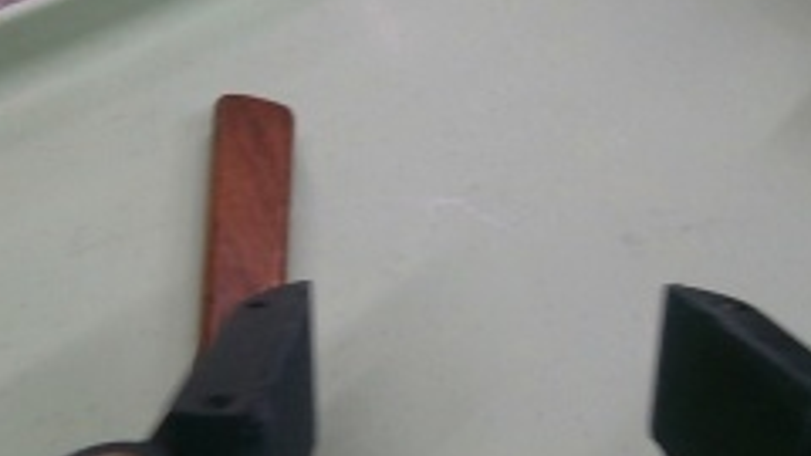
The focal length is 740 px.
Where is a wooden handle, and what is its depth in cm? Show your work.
Location: (255, 204)
Edges: (209, 220), (290, 225)
Apparent size = sqrt((290 - 209)^2 + (225 - 220)^2) = 81 px
Physical size ≈ 1.5 cm
Distance = focal length * physical size / apparent size = 740 * 1.5 / 81 = 13.7 cm
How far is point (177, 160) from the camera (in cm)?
15.0
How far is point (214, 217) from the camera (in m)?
0.140
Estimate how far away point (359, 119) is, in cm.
17.1
